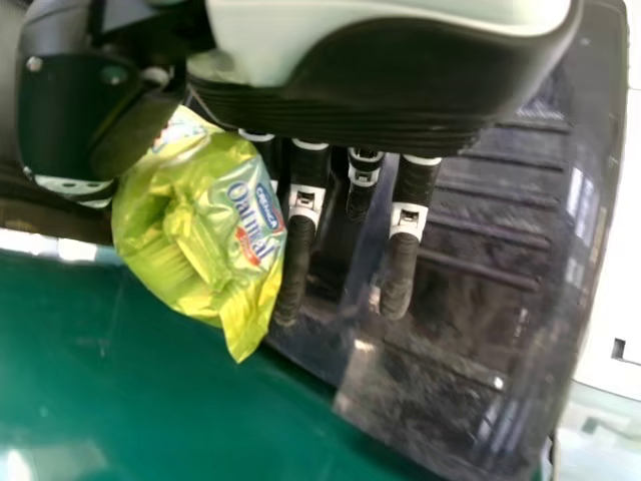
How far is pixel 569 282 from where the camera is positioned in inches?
5.49

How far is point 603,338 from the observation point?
52.6 centimetres

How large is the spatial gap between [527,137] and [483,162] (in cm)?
2.4

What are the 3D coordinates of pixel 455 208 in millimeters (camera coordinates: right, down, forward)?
(51, -12, 174)

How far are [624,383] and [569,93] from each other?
0.559 metres

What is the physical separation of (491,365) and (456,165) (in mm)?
95

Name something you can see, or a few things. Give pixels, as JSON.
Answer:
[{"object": "packet", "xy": [215, 230]}]

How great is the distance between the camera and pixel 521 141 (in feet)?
0.529

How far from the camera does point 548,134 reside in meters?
0.154

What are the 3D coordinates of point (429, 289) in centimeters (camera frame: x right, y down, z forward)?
(3.9, 2.6, 17.5)

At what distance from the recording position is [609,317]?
0.538 metres

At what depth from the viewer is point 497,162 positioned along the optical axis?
6.56 inches

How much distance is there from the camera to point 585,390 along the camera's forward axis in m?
0.499

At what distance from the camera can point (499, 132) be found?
0.551 feet

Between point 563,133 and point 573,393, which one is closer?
point 563,133

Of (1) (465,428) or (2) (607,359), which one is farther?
(2) (607,359)

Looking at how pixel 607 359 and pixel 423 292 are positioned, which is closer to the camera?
pixel 423 292

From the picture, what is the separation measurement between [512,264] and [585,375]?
20.55 inches
